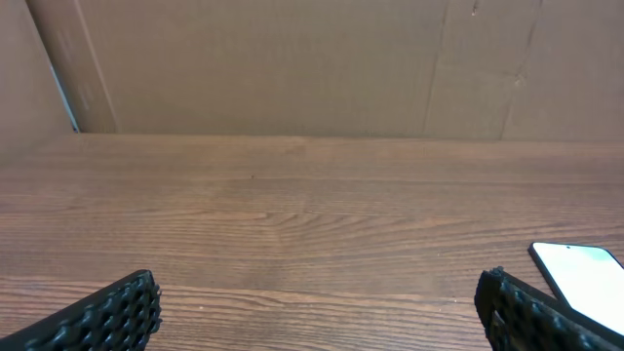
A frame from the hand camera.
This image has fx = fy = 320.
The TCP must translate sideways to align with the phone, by 26 cm right.
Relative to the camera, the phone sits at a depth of 31 cm.
